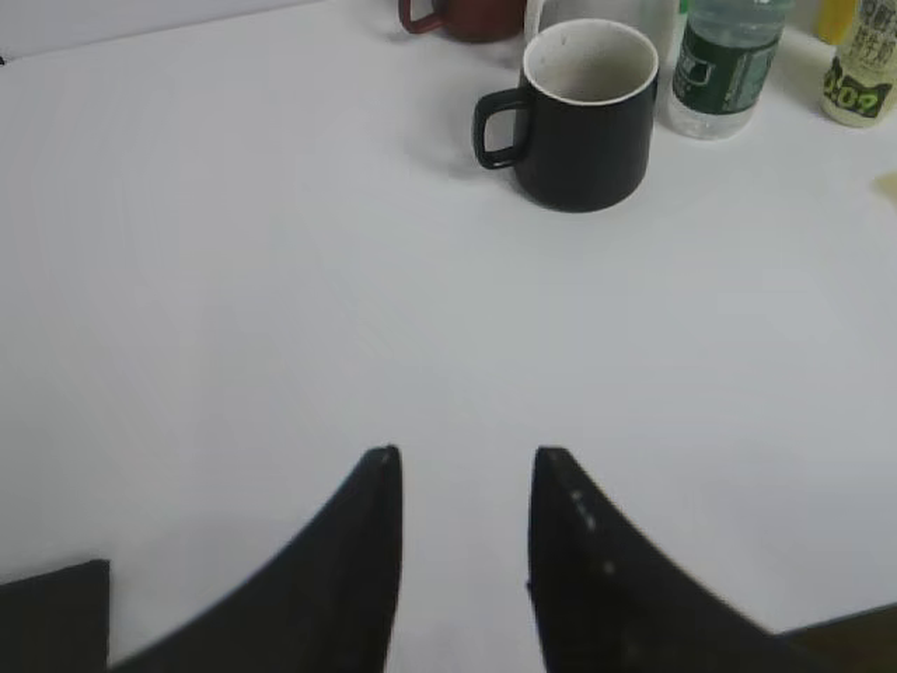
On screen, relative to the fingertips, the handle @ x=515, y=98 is higher.
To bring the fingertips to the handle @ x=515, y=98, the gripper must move 1.4 inches to the right, 1.7 inches up and 13.2 inches forward.
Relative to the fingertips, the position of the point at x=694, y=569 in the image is lower.
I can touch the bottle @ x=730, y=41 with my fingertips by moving 6.6 inches to the right, 3.0 inches up and 14.0 inches forward.
